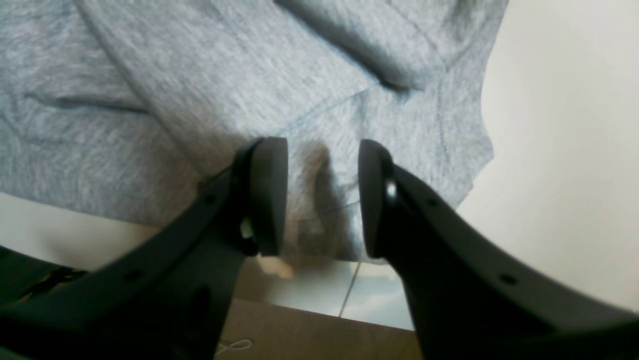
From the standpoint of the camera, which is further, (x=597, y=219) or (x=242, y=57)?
(x=597, y=219)

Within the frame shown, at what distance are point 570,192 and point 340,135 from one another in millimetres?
161

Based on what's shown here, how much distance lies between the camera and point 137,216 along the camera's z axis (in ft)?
0.475

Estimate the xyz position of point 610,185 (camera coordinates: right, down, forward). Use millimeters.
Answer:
(195, 3, 181)

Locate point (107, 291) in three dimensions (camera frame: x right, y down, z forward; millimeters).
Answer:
(-39, 20, 50)

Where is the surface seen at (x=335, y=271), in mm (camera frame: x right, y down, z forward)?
(9, 55, 165)

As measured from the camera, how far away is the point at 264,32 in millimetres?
123

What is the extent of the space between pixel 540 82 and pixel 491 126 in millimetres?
39

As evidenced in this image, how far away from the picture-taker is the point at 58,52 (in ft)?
0.400

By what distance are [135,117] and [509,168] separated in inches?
8.26

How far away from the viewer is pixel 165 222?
146 millimetres

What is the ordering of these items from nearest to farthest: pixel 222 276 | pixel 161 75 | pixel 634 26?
pixel 222 276 → pixel 161 75 → pixel 634 26

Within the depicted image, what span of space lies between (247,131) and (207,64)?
0.032 m

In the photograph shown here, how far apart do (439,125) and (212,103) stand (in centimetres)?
11.5

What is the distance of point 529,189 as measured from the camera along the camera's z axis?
0.172 meters

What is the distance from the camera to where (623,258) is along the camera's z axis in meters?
0.197

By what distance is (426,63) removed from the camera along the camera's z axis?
116mm

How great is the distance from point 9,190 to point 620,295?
40.1cm

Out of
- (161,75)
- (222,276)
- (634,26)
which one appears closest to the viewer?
(222,276)

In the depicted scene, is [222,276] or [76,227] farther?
[76,227]

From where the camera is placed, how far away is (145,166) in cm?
13.9

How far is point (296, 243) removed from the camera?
151 millimetres
